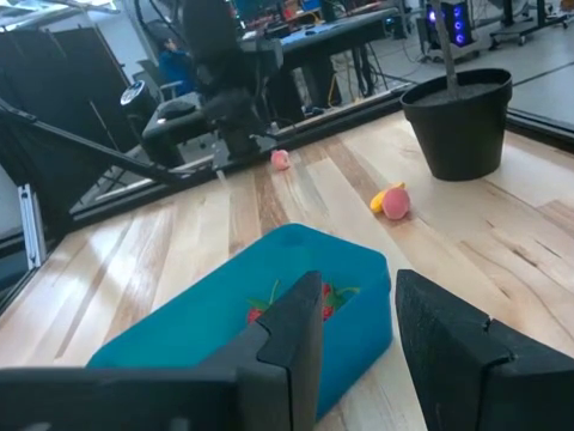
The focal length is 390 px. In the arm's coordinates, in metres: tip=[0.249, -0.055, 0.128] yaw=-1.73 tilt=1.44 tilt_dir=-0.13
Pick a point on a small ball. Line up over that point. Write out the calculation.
Small ball: pixel (397, 198)
Where the gripper would land: below the picture
Gap right in the picture ≈ 0.039 m
Gap up in the picture ≈ 0.291 m
Picture right, in the arm's axes = (cos(yaw), sin(yaw)) = (cos(-1.73), sin(-1.73)) = (-0.159, -0.987)
Picture up, in the arm's axes = (-sin(yaw), cos(yaw)) = (0.987, -0.159)
Move = gap right * picture right + gap up * picture up = 0.039 * (-0.159, -0.987) + 0.291 * (0.987, -0.159) = (0.281, -0.085) m
New position = tip + move = (0.249, -0.055) + (0.281, -0.085) = (0.530, -0.140) m
Length of the move = sqrt(0.281^2 + (-0.085)^2) = 0.294 m
Lined up before the move (within 0.02 m)? 0.294 >= 0.02, so no
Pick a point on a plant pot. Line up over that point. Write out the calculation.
Plant pot: pixel (458, 126)
Where the gripper would land: below the picture
Gap right in the picture ≈ 0.117 m
Gap up in the picture ≈ 0.318 m
Picture right, in the arm's axes = (cos(yaw), sin(yaw)) = (cos(-1.73), sin(-1.73)) = (-0.159, -0.987)
Picture up, in the arm's axes = (-sin(yaw), cos(yaw)) = (0.987, -0.159)
Move = gap right * picture right + gap up * picture up = 0.117 * (-0.159, -0.987) + 0.318 * (0.987, -0.159) = (0.295, -0.166) m
New position = tip + move = (0.249, -0.055) + (0.295, -0.166) = (0.544, -0.221) m
Length of the move = sqrt(0.295^2 + (-0.166)^2) = 0.338 m
Lined up before the move (within 0.02 m)? 0.338 >= 0.02, so no
